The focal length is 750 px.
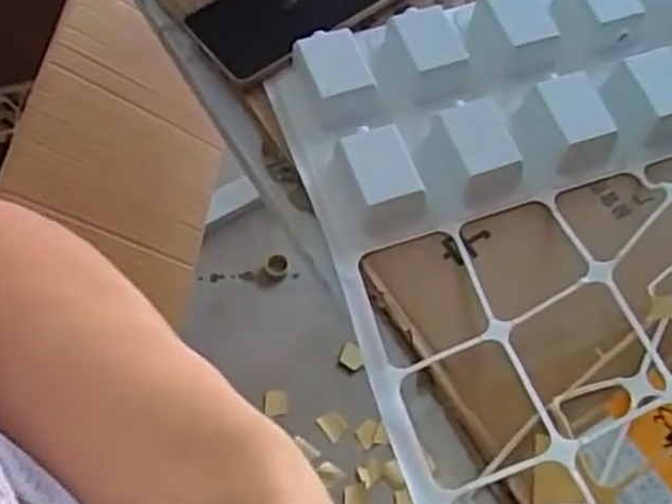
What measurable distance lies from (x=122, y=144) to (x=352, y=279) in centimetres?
39.6

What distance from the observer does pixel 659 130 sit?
19.36 inches

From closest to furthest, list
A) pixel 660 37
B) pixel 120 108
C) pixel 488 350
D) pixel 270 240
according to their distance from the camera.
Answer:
pixel 488 350, pixel 660 37, pixel 120 108, pixel 270 240

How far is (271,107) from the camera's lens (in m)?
0.523

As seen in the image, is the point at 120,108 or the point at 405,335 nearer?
the point at 405,335

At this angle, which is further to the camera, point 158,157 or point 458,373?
point 158,157

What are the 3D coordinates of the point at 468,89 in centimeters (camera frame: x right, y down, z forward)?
(9.3, -11.4, 52.1)

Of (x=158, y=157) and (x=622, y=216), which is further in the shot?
(x=158, y=157)

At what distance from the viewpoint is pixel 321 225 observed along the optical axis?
0.483m

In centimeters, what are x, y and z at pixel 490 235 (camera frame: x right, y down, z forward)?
(10.0, -1.1, 48.1)

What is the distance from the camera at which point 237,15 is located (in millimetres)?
564

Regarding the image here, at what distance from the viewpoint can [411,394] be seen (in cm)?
43.9

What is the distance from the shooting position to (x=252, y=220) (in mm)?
1203

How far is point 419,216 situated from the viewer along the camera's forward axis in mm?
469

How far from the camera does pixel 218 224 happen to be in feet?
4.033

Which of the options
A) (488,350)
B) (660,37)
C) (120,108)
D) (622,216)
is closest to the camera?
(488,350)

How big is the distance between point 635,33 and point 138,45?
1.604 ft

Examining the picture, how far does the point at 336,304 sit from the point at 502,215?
2.090ft

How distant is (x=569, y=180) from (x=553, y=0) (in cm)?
15.5

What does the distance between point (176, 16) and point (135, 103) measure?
225 millimetres

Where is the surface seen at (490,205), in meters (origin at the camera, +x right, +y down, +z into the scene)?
(0.101, -0.030, 0.486)

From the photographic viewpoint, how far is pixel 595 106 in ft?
1.626

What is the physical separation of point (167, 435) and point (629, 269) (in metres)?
0.333
